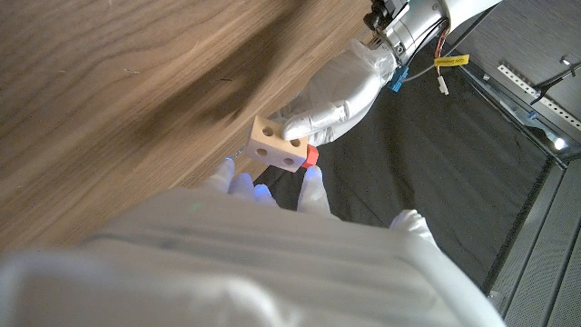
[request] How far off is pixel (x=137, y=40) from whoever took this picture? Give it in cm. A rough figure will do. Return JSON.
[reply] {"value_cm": 17}
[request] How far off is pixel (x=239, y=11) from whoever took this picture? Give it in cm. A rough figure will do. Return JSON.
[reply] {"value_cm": 22}
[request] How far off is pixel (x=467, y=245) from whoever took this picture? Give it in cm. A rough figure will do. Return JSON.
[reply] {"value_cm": 73}
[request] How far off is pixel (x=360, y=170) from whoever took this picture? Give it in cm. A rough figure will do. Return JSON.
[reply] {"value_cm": 77}
